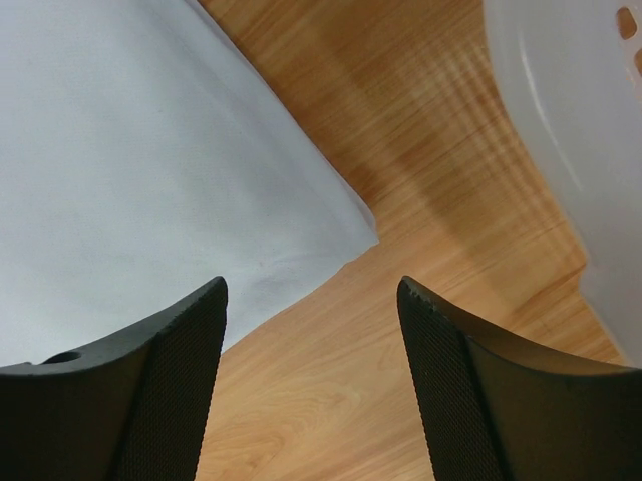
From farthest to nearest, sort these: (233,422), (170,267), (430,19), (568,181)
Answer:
(233,422) → (170,267) → (568,181) → (430,19)

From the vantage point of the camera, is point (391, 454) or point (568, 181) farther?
point (391, 454)

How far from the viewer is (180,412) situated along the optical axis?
0.10 meters

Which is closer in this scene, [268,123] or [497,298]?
[268,123]

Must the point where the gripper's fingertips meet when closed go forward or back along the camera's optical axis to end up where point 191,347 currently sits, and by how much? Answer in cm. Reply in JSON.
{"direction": "back", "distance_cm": 3.9}

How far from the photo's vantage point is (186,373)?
0.347 feet

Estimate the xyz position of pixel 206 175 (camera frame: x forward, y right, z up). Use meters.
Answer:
(0.162, -0.046, 0.026)

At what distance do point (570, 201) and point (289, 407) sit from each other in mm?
173

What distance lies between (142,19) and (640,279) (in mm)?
234

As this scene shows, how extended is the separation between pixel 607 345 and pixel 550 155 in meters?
0.11

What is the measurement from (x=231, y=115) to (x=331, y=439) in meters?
0.19

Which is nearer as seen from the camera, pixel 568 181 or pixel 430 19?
pixel 430 19

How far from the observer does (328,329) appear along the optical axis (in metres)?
0.19

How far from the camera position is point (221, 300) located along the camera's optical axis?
0.477 feet

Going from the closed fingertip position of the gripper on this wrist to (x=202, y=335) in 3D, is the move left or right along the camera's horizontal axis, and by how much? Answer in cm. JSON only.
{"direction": "left", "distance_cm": 3.4}

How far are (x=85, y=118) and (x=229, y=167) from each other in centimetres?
6.0

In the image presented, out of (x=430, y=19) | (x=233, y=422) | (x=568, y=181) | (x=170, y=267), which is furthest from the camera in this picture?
(x=233, y=422)

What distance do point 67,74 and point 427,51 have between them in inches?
5.34

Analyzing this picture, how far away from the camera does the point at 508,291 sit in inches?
7.10

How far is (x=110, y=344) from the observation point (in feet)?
0.28

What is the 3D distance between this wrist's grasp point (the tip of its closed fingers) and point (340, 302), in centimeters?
4.0

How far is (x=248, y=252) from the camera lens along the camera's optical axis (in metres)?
0.18

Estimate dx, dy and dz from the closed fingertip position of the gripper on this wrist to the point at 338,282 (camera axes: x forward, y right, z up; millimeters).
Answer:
(32, 11, 0)

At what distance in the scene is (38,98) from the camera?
0.494ft

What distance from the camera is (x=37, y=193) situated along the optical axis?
0.17m

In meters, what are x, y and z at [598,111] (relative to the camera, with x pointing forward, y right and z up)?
(0.144, 0.106, 0.048)

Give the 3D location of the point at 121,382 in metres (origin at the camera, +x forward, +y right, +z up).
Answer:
(0.072, -0.036, -0.027)
